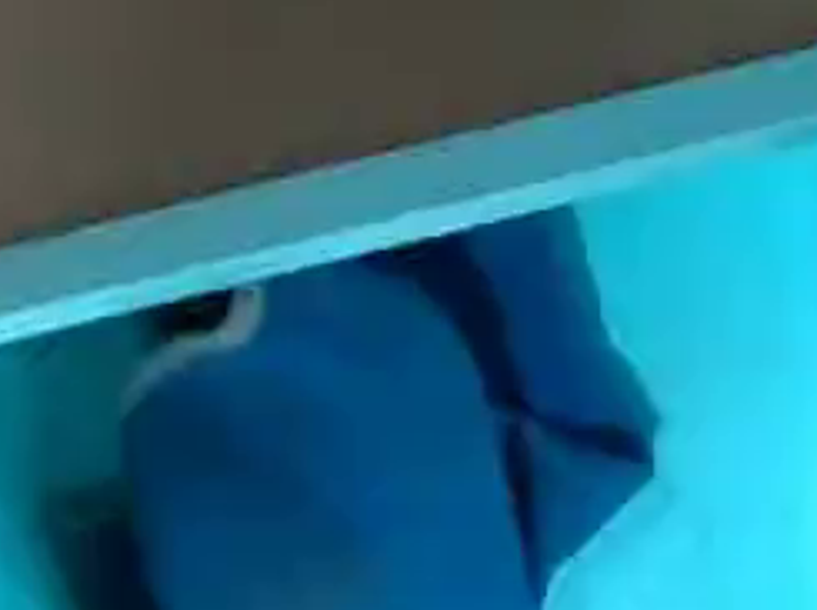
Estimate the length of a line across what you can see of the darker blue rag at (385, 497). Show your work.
Real size ≈ 12.7 cm
Endpoints: (140, 604), (642, 387)
Size in pixels = √((642 − 140)² + (604 − 387)²) = 547 px
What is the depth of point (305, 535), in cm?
27.3
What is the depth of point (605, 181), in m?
0.19
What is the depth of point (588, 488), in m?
0.31
